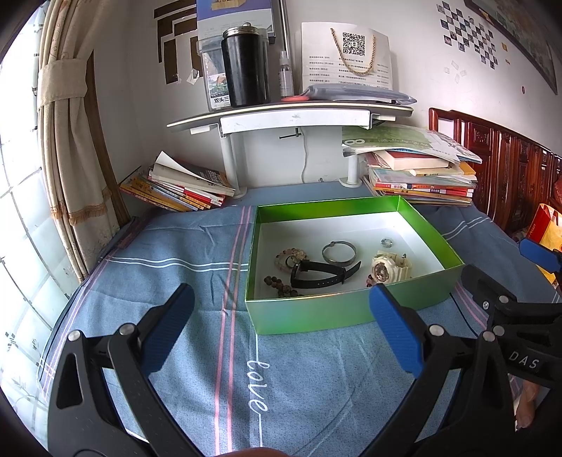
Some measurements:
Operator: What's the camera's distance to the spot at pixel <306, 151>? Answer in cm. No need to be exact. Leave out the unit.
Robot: 63
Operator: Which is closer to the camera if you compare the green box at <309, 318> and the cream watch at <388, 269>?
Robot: green box
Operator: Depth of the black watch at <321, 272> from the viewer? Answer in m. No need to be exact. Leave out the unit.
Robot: 0.32
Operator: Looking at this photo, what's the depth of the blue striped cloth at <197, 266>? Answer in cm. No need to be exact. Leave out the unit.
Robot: 36
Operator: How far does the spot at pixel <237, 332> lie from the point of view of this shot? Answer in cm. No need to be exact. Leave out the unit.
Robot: 25
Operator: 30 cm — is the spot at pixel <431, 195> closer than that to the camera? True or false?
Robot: false
